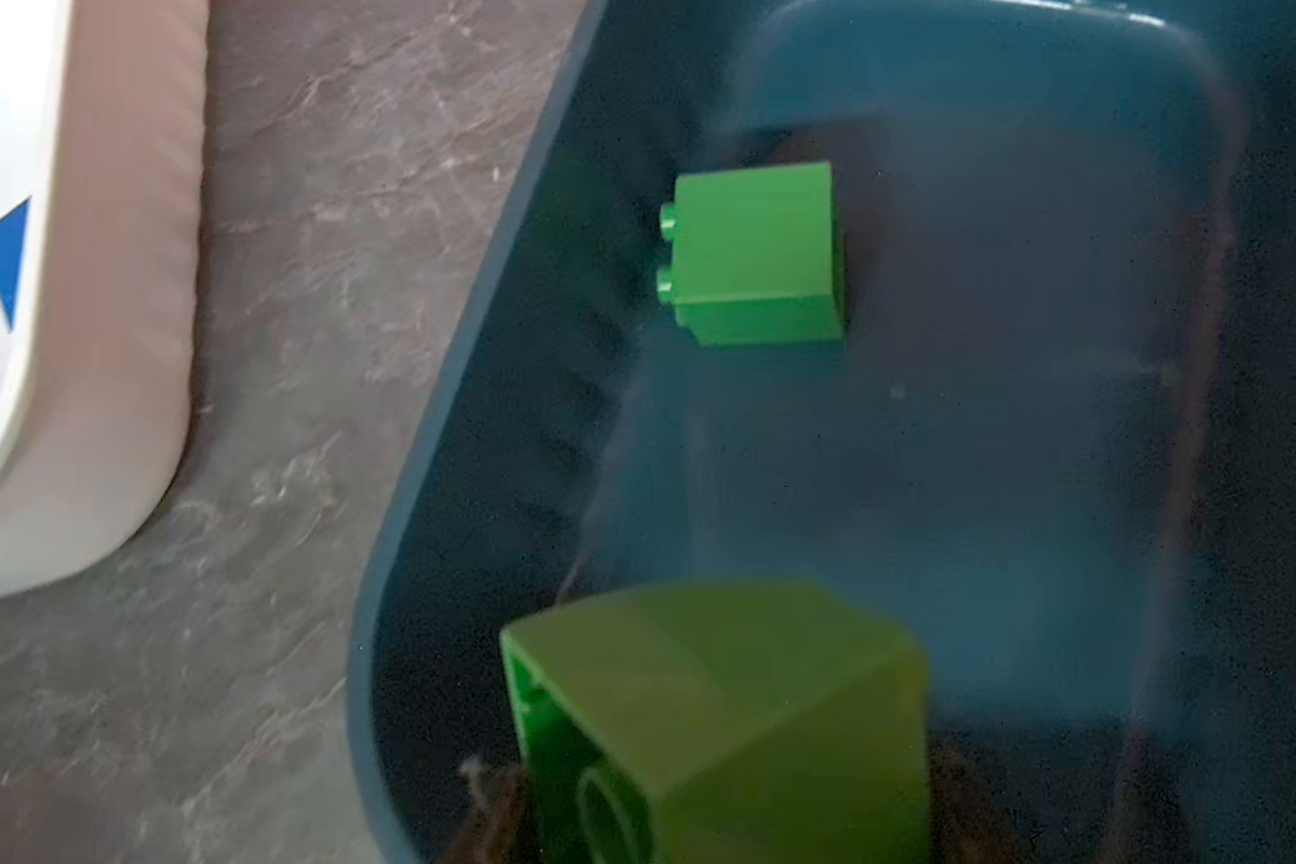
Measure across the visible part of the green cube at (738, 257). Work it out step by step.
Real size ~ 4.1 cm
Opposite edges: (669, 262), (840, 251)
Size in pixels = sqrt((840 - 669)**2 + (262 - 251)**2) = 171 px
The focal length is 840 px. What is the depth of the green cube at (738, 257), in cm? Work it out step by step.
Depth = focal length * real size / size in pixels = 840 * 4.1 / 171 = 20.1 cm
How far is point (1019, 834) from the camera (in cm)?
17.8
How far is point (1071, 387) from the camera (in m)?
0.202
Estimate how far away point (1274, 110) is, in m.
0.200
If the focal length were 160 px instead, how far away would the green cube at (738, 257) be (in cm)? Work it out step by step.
Depth = focal length * real size / size in pixels = 160 * 4.1 / 171 = 3.8 cm
